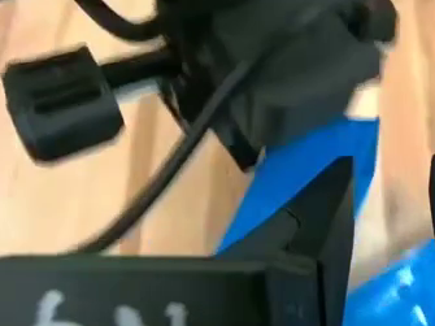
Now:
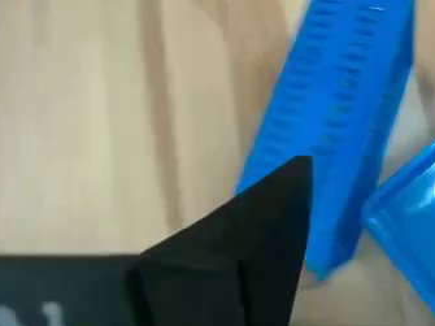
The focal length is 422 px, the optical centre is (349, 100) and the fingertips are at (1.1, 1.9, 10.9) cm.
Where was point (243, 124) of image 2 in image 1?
[216, 211]
